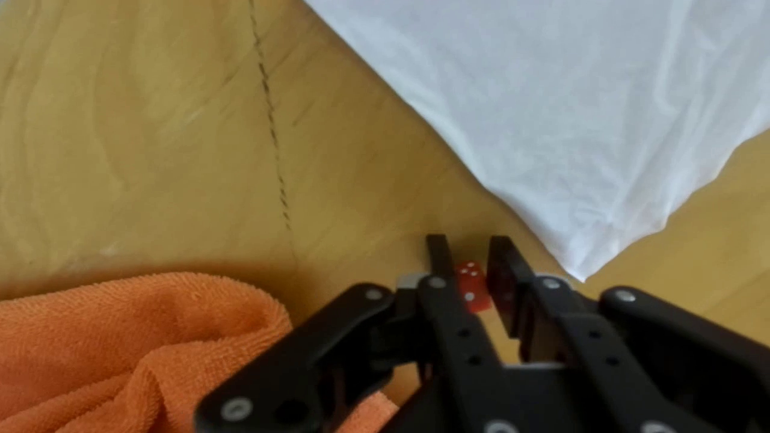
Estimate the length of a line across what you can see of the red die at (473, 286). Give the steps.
Physical span ≈ 2.0 cm
Edge pixels: (466, 261), (480, 311)
Apparent span = √((480 − 466)² + (311 − 261)²) = 52 px
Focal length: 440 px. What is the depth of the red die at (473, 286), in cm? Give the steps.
Distance from the camera = focal length × physical span ÷ apparent span = 440 × 2.0 ÷ 52 = 16.9 cm
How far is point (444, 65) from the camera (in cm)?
14.8
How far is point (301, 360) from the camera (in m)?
0.094
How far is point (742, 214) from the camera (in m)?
0.172
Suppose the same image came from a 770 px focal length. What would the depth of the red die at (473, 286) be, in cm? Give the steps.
Distance from the camera = focal length × physical span ÷ apparent span = 770 × 2.0 ÷ 52 = 29.6 cm
